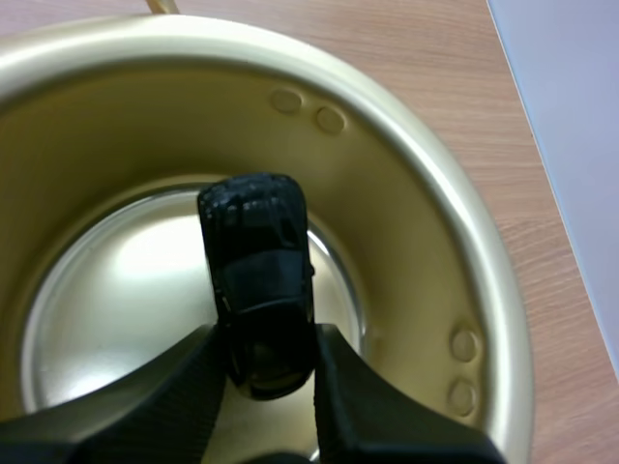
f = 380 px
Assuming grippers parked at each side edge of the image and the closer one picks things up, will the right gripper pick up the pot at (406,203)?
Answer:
yes
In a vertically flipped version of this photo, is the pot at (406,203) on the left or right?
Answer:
right
